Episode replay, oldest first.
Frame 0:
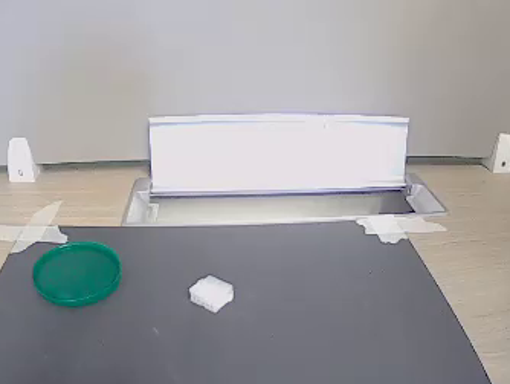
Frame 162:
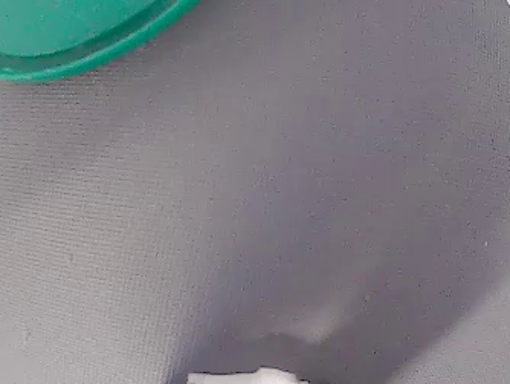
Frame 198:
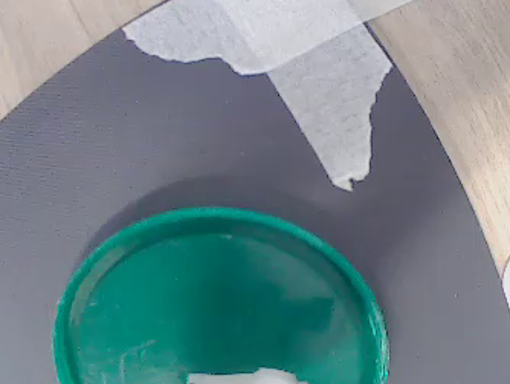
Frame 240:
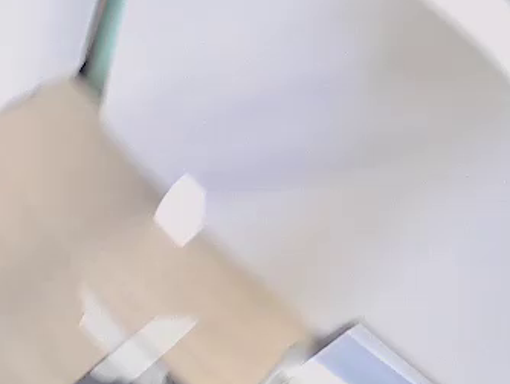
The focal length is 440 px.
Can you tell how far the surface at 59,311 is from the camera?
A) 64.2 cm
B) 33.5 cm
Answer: B) 33.5 cm
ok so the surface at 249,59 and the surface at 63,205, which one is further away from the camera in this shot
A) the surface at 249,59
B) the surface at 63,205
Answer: B) the surface at 63,205
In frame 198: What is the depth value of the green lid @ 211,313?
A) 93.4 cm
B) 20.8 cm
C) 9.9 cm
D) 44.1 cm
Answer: C) 9.9 cm
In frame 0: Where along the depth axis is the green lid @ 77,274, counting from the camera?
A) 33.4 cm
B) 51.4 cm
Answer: A) 33.4 cm
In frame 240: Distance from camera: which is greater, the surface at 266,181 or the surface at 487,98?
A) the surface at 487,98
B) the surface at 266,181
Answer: B) the surface at 266,181
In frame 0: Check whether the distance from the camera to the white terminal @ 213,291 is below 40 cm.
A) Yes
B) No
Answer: A) Yes
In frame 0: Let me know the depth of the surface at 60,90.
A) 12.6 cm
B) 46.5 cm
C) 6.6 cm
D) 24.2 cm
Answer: B) 46.5 cm
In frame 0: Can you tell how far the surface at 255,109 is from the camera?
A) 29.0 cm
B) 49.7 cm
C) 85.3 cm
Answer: B) 49.7 cm
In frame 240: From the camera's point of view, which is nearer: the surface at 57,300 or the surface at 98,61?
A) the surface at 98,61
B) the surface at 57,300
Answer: B) the surface at 57,300
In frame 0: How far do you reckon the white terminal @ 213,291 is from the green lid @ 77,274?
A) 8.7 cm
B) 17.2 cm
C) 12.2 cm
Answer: C) 12.2 cm
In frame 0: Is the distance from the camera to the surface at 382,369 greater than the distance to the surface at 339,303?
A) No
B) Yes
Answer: A) No
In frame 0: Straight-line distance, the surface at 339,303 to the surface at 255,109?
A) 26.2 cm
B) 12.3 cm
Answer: A) 26.2 cm
